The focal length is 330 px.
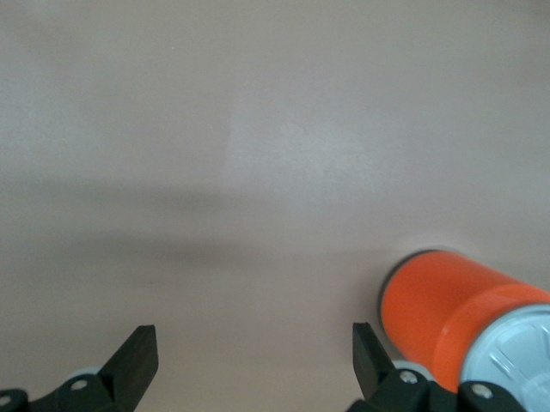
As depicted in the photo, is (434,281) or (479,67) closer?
(434,281)

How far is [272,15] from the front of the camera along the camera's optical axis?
18.73 inches

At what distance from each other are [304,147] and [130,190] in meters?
0.27

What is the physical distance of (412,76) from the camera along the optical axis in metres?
0.50

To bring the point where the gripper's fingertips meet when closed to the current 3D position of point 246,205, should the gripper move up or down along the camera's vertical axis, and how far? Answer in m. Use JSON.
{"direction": "up", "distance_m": 0.062}

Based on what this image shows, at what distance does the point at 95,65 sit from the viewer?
46.7 centimetres

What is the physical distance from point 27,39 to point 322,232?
50.1 cm

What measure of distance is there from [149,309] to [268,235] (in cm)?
21.8

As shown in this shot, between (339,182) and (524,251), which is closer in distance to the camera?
(339,182)

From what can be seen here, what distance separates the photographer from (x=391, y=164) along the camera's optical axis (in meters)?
0.51

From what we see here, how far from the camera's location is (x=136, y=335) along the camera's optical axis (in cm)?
15.0

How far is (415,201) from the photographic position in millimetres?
522

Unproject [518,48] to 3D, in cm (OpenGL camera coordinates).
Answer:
(36.9, 24.3, -50.4)

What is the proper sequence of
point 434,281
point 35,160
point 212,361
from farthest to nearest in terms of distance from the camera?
point 212,361 > point 35,160 > point 434,281

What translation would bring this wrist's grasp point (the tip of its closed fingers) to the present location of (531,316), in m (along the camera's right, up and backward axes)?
(0.268, -0.051, -0.170)

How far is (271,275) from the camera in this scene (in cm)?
52.2

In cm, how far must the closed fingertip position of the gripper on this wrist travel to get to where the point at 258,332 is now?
39.4

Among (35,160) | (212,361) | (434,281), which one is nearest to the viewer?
(434,281)

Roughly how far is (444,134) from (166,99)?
42.4 cm

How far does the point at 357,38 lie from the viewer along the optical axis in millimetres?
487

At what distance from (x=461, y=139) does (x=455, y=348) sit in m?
0.32

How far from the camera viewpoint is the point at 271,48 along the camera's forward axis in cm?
48.1

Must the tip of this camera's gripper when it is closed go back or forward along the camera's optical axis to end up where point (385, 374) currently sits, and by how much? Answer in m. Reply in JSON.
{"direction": "back", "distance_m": 0.051}

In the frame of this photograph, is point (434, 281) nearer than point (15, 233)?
Yes

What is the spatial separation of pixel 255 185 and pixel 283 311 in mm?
204

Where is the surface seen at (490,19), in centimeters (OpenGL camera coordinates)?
(32.1, 28.3, -49.6)

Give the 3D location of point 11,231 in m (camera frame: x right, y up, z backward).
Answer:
(-0.393, -0.036, -0.487)
